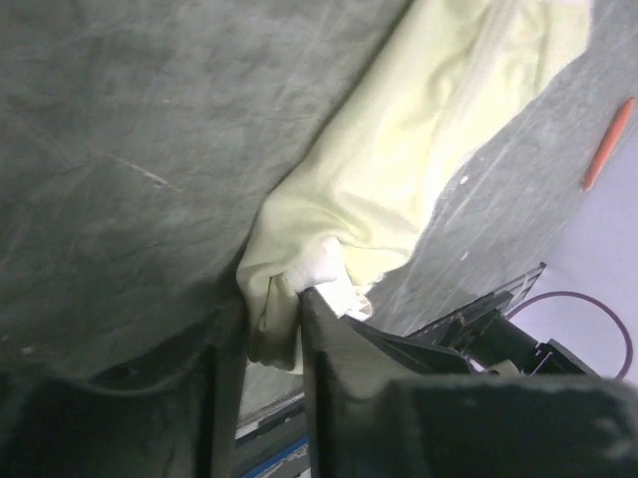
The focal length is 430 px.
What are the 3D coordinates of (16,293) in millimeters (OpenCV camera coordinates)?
(-65, 12, 87)

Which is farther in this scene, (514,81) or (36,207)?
(514,81)

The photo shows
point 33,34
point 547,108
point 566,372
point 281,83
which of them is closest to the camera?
point 33,34

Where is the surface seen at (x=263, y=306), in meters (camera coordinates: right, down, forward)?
(-0.018, 0.022, 0.138)

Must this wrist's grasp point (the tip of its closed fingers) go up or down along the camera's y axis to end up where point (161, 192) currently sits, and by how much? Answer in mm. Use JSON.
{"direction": "up", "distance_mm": 29}

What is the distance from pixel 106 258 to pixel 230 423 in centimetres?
5.8

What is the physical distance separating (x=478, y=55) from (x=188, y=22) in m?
0.103

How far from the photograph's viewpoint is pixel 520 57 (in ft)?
0.537

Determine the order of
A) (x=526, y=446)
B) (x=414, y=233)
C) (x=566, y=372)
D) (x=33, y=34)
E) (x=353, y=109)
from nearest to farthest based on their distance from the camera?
1. (x=526, y=446)
2. (x=33, y=34)
3. (x=353, y=109)
4. (x=414, y=233)
5. (x=566, y=372)

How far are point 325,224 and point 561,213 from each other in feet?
1.698

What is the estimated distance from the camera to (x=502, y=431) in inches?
1.27

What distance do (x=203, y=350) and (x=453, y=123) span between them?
11.8 centimetres

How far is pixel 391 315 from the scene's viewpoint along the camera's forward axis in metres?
0.286

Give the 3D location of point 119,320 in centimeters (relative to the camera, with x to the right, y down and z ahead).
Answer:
(-5.4, 2.2, 11.3)

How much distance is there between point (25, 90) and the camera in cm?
6.8

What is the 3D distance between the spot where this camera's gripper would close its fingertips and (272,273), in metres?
0.016

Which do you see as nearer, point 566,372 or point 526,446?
point 526,446

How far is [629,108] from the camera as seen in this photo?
16.88 inches

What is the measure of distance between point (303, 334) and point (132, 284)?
49mm

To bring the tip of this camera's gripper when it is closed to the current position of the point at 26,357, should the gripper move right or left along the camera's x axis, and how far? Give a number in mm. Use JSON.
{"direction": "left", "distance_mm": 53}

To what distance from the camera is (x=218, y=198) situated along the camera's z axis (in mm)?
114

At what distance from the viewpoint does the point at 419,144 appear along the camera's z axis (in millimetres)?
151

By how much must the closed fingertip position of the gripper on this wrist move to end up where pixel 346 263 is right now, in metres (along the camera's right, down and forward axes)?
(0.026, -0.010, 0.002)

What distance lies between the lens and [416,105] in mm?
142

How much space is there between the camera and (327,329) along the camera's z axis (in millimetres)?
100

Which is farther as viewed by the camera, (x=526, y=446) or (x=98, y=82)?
(x=98, y=82)

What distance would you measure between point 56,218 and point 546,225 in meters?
0.548
